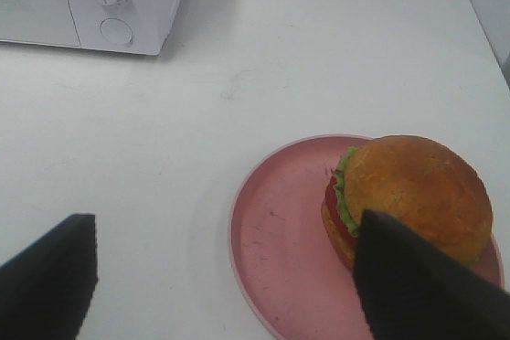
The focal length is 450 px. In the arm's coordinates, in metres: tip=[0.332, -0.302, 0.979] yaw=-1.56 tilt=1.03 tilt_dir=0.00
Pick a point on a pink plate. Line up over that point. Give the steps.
Pink plate: pixel (296, 285)
Spot straight below the gripper: below the image
Offset right in the image ≈ 0.065 m
Offset up in the image ≈ 0.073 m
Image right, in the arm's axes = (cos(yaw), sin(yaw)) = (cos(-1.56), sin(-1.56)) = (0.011, -1.000)
Image up, in the arm's axes = (-sin(yaw), cos(yaw)) = (1.000, 0.011)
Move = offset right × image right + offset up × image up = 0.065 × (0.011, -1.000) + 0.073 × (1.000, 0.011) = (0.074, -0.064) m
Target = tip + move = (0.332, -0.302) + (0.074, -0.064) = (0.406, -0.366) m
Length of the move = √(0.074² + (-0.064)²) = 0.098 m
Lined up before the move (within 0.02 m)? 0.098 ≥ 0.02, so no
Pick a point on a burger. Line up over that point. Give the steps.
Burger: pixel (408, 176)
Spot straight below the gripper: below the image
Offset right in the image ≈ 0.130 m
Offset up in the image ≈ 0.116 m
Image right, in the arm's axes = (cos(yaw), sin(yaw)) = (cos(-1.56), sin(-1.56)) = (0.011, -1.000)
Image up, in the arm's axes = (-sin(yaw), cos(yaw)) = (1.000, 0.011)
Move = offset right × image right + offset up × image up = 0.130 × (0.011, -1.000) + 0.116 × (1.000, 0.011) = (0.117, -0.129) m
Target = tip + move = (0.332, -0.302) + (0.117, -0.129) = (0.449, -0.431) m
Length of the move = √(0.117² + (-0.129)²) = 0.174 m
Lined up before the move (within 0.02 m)? 0.174 ≥ 0.02, so no
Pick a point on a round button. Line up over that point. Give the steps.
Round button: pixel (115, 30)
Spot straight below the gripper: below the image
Offset right in the image ≈ -0.112 m
Offset up in the image ≈ 0.348 m
Image right, in the arm's axes = (cos(yaw), sin(yaw)) = (cos(-1.56), sin(-1.56)) = (0.011, -1.000)
Image up, in the arm's axes = (-sin(yaw), cos(yaw)) = (1.000, 0.011)
Move = offset right × image right + offset up × image up = -0.112 × (0.011, -1.000) + 0.348 × (1.000, 0.011) = (0.347, 0.116) m
Target = tip + move = (0.332, -0.302) + (0.347, 0.116) = (0.679, -0.186) m
Length of the move = √(0.347² + 0.116²) = 0.366 m
Lined up before the move (within 0.02 m)? 0.366 ≥ 0.02, so no
